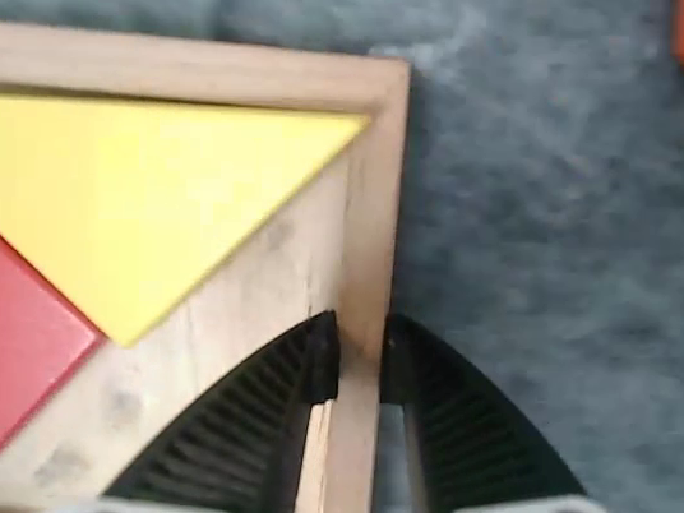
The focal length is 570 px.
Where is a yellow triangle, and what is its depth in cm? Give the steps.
Location: (142, 184)
Edges: (160, 320), (172, 102)
Apparent size = √((172 − 160)² + (320 − 102)²) = 218 px
Actual size ≈ 4.4 cm
Distance from the camera = focal length × actual size ÷ apparent size = 570 × 4.4 ÷ 218 = 11.5 cm
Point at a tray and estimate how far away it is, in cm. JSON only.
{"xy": [370, 189], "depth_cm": 11.2}
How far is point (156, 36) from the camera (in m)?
0.113
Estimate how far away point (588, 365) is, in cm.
12.7
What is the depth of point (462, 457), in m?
0.087
